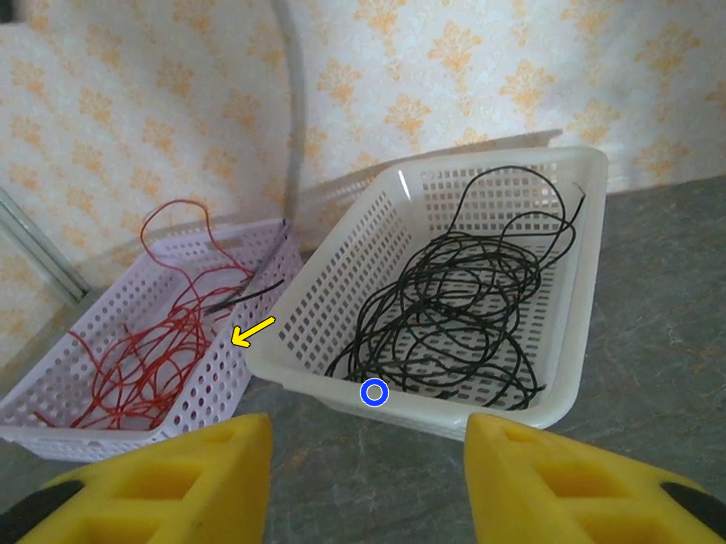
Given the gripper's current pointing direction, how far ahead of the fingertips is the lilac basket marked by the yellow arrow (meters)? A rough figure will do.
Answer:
around 0.33 meters
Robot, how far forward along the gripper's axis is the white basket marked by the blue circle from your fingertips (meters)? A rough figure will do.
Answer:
around 0.17 meters
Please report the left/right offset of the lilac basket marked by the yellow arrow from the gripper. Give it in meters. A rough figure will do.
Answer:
0.14 meters to the left
